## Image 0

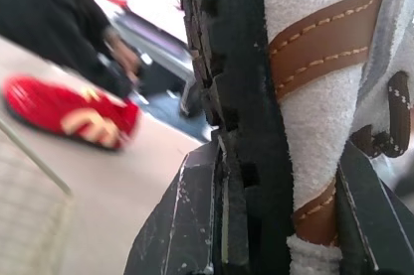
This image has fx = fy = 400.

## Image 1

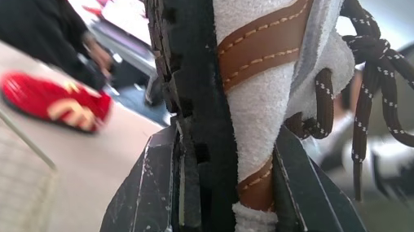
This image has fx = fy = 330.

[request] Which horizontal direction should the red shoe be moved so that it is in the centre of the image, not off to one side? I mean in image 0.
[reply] Right
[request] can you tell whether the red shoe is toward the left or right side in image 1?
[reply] Left
